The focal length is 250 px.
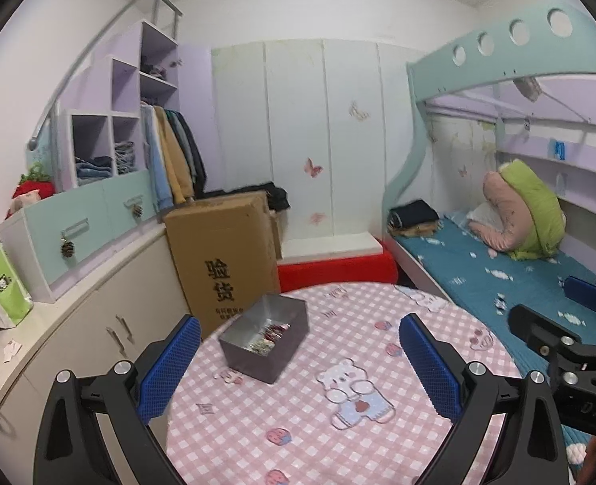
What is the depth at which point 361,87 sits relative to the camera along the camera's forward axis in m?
1.436

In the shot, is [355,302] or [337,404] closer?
[337,404]

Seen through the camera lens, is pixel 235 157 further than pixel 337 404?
Yes

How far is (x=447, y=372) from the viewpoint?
0.065 meters

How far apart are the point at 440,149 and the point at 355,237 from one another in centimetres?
97.7

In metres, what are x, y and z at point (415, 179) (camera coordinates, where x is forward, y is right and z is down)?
(1.665, 0.880, -0.478)

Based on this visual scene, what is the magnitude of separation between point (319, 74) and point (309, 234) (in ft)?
3.806

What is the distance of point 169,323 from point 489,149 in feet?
8.458

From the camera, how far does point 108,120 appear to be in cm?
71.0

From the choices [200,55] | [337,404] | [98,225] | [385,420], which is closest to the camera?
[385,420]

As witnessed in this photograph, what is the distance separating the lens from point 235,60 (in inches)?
52.72

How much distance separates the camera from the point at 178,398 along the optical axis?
0.989 feet

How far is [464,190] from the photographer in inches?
66.29

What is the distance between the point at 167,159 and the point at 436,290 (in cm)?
147.1

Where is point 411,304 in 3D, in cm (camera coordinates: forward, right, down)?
(47.4, 24.0, 13.2)

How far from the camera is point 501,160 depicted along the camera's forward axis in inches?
59.22

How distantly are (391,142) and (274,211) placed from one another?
966 millimetres

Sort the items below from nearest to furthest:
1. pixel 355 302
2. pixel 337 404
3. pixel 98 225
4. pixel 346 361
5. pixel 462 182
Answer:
1. pixel 337 404
2. pixel 346 361
3. pixel 355 302
4. pixel 98 225
5. pixel 462 182

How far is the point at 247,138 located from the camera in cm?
155.7

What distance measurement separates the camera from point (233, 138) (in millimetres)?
1549

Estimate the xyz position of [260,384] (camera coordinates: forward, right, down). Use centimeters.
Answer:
(33.6, -5.9, 22.0)

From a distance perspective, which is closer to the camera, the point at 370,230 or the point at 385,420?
the point at 385,420

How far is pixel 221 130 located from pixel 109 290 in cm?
129.6
